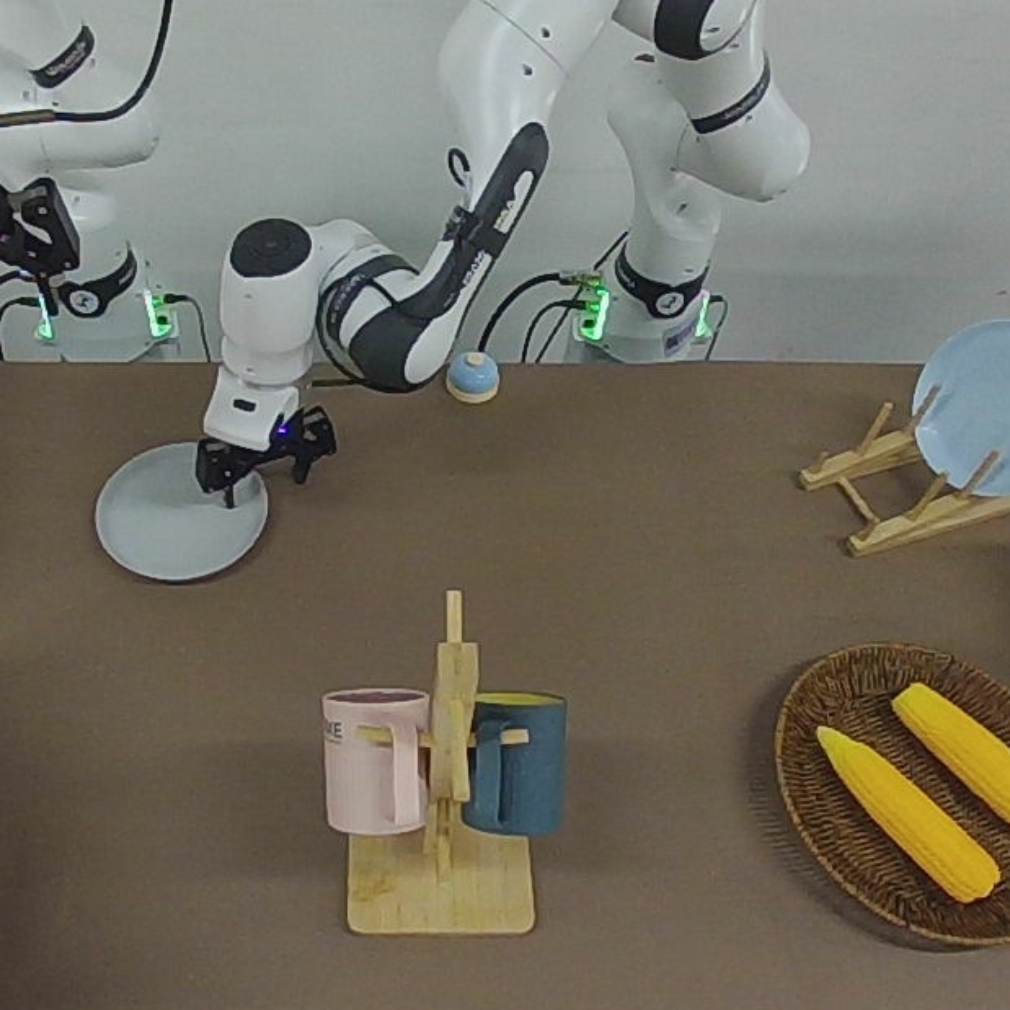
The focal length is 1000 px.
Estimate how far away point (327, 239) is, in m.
0.885
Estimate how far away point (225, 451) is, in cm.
104.0
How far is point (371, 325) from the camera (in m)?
0.880
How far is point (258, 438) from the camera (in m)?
0.931
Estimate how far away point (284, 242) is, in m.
0.852
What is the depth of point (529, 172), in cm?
85.3
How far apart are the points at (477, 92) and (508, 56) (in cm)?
3.6
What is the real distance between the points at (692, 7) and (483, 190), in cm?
23.2
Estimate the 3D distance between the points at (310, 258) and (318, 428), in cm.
24.8
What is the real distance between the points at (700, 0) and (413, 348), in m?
0.372
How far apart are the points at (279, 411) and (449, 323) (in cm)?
18.1
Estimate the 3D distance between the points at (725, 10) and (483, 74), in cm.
21.5
